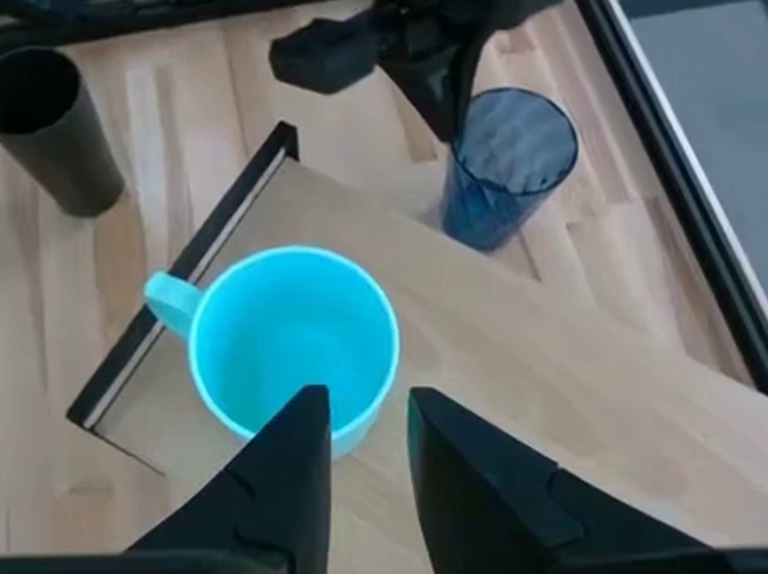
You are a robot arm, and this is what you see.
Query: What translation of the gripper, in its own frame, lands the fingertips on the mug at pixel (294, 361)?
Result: 26 mm left, 93 mm down, 215 mm forward
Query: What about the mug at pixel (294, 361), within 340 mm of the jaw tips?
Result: yes
